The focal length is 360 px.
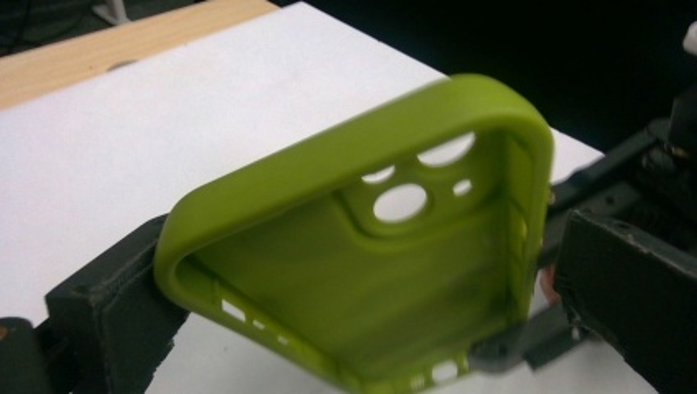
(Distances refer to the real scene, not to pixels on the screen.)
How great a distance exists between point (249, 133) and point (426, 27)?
0.632 m

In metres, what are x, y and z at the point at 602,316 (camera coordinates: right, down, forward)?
(0.054, 0.025, 0.075)

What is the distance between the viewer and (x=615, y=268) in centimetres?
7.1

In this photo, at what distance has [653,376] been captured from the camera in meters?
0.065

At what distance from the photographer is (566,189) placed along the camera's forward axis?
156 millimetres

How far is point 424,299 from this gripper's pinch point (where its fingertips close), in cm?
3.8

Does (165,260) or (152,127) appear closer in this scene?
(165,260)

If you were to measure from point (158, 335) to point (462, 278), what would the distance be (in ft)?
0.308

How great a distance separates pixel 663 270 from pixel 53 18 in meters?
2.051

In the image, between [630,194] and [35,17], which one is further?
[35,17]

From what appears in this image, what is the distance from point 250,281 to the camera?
0.289 ft

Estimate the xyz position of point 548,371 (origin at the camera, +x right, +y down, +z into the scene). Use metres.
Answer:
(0.128, 0.112, 0.226)

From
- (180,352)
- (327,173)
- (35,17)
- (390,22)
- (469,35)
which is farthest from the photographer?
(35,17)

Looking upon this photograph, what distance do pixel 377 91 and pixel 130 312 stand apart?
1.169 ft

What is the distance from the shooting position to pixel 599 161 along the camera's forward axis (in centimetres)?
15.6

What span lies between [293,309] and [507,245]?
71 millimetres

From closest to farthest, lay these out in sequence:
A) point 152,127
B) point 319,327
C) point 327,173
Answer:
point 327,173 → point 319,327 → point 152,127

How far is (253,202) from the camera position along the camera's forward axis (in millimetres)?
63

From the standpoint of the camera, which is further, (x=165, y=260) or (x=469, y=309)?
(x=469, y=309)

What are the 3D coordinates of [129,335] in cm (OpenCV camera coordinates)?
(-3.9, 2.5, 6.3)

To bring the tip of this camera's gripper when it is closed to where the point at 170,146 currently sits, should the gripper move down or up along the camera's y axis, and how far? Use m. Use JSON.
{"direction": "up", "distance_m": 0.046}

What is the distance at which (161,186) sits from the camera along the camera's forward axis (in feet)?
0.818

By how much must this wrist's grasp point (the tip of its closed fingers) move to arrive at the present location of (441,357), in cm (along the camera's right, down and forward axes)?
(3.3, 6.6, 5.0)

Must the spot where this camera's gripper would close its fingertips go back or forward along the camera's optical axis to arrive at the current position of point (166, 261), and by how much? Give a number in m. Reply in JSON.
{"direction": "back", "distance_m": 0.047}

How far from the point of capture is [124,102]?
0.292 m

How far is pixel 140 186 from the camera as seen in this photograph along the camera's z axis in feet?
0.805

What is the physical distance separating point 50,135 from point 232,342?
0.205 m
